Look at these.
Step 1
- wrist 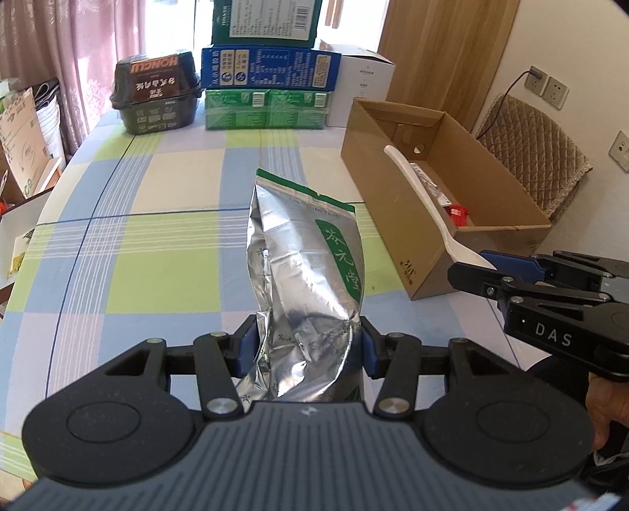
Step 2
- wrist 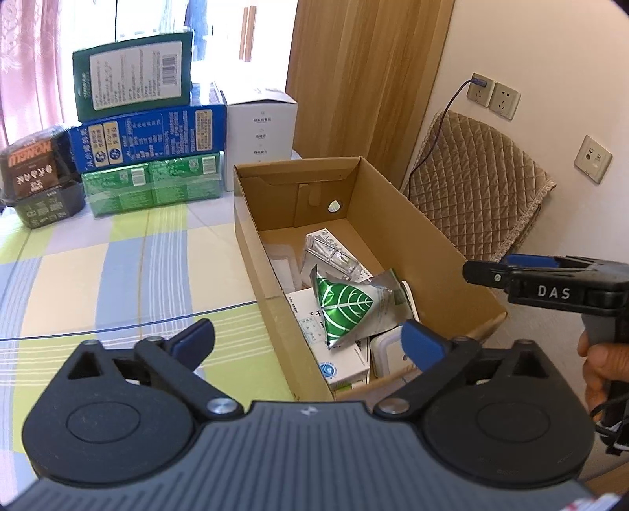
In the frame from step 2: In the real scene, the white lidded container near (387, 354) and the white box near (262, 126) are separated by 0.427 m, point to point.
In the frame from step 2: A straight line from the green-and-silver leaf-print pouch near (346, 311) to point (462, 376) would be 0.213 m long.
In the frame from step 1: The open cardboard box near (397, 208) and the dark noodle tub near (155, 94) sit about 0.502 m from each other.
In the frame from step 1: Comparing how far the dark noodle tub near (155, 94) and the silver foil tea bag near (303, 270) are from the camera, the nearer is the silver foil tea bag.
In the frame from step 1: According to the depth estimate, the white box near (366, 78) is 0.557 m from the camera.
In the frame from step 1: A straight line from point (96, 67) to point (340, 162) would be 1.461 m long.
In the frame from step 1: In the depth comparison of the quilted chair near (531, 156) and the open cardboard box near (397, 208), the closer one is the open cardboard box.
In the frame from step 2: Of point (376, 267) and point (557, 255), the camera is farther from point (557, 255).
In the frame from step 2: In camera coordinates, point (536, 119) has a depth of 0.516 m.
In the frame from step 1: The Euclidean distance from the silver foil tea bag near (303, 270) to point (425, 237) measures 0.229 m.
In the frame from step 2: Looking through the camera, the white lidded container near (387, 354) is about 0.296 m away.
